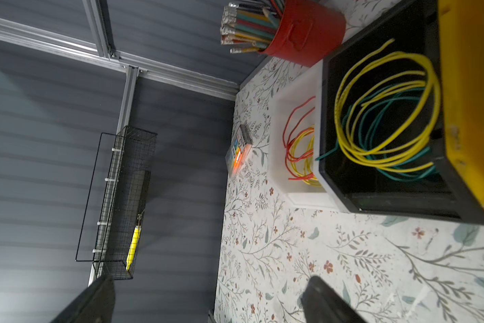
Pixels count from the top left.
Input: What's the camera depth reading for the red pencil cup at x=310, y=32?
Output: Looks like 35.8 cm.
Input: For alignment with the red pencil cup at x=310, y=32, how should the TCP move sideways and vertically in the tool frame?
Output: Move the gripper 16.3 cm right and 9.1 cm up.
